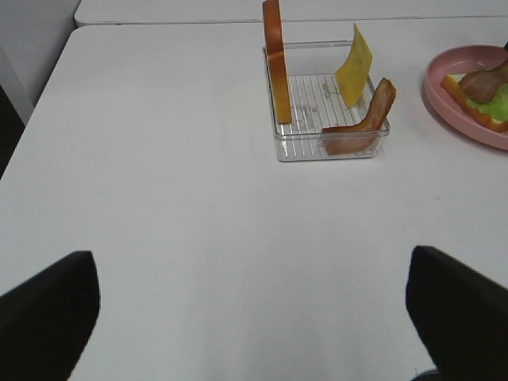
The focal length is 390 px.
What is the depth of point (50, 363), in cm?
9.4
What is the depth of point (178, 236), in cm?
41.4
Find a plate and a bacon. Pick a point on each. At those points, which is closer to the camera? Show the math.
Plate: pixel (468, 59), depth ≈ 59.4 cm
Bacon: pixel (480, 85), depth ≈ 51.7 cm
Depths: 51.7 < 59.4
Answer: bacon
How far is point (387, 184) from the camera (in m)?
0.460
